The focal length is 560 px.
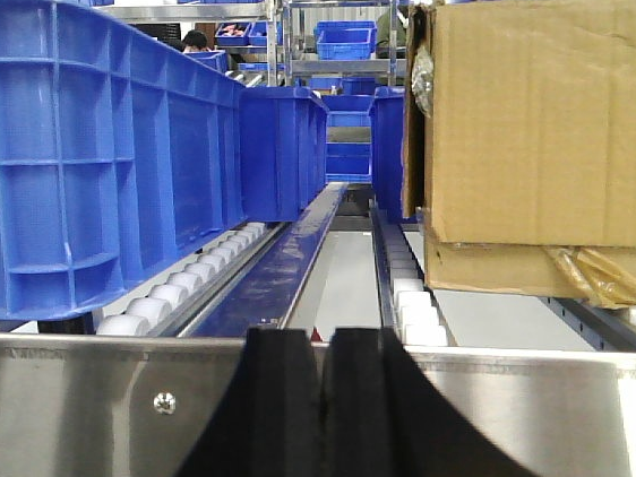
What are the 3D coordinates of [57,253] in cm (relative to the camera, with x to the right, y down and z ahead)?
(-13.8, 0.8, 29.9)

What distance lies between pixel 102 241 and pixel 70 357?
129 millimetres

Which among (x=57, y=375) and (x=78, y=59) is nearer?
(x=57, y=375)

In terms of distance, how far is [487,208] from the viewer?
377 millimetres

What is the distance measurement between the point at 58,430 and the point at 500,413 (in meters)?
0.171

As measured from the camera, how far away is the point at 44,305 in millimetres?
302

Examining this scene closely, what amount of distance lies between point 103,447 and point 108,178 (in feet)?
0.509

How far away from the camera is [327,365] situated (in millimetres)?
100

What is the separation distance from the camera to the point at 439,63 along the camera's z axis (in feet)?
1.210

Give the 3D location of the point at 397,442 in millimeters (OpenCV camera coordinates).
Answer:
(11, 29, 82)

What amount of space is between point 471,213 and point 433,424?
31.1 centimetres

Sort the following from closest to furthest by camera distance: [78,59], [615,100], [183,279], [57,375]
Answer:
[57,375]
[78,59]
[615,100]
[183,279]

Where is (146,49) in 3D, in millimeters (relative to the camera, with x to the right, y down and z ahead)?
(-115, -127, 374)

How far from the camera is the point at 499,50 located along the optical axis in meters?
0.362

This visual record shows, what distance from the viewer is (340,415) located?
8.7 cm

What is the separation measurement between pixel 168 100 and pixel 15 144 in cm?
15.2

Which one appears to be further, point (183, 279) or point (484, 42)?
point (183, 279)

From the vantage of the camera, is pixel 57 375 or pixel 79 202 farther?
pixel 79 202

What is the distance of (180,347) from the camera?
23.2 centimetres

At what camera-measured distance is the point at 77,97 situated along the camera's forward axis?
300 mm

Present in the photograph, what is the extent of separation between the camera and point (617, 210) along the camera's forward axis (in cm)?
37.0

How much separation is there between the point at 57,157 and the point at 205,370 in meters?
0.139

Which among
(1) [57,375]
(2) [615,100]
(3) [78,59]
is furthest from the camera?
(2) [615,100]
